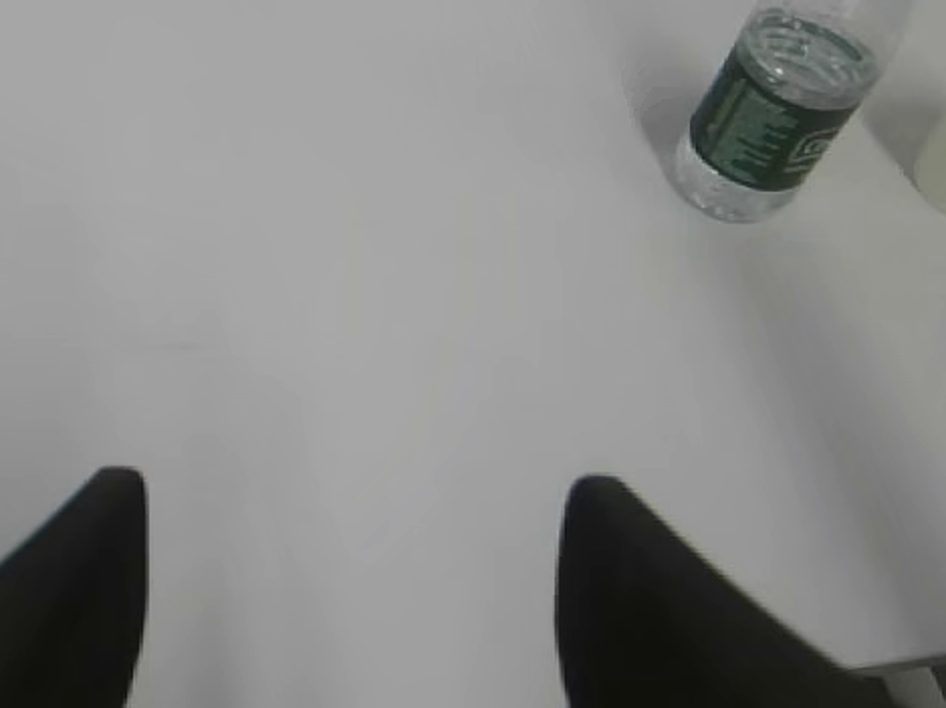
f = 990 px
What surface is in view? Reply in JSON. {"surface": "plain white or light grey tabletop"}
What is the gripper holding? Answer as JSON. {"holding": null}
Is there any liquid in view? Yes, clear liquid.
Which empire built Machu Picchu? The Inca Empire
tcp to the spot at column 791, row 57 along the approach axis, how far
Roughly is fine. 320mm
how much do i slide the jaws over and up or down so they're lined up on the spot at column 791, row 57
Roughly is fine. Right: 182mm, then up: 0mm
